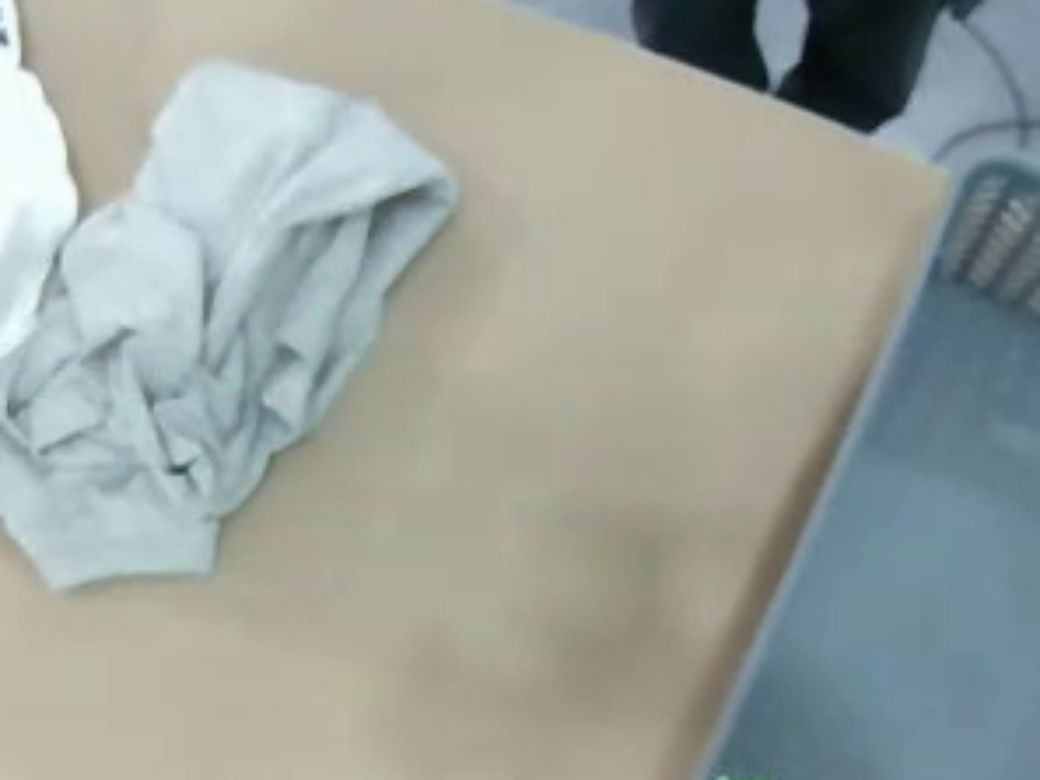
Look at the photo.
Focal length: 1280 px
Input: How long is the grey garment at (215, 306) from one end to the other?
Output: Measured end to end, the grey garment at (215, 306) is approximately 26.4 cm.
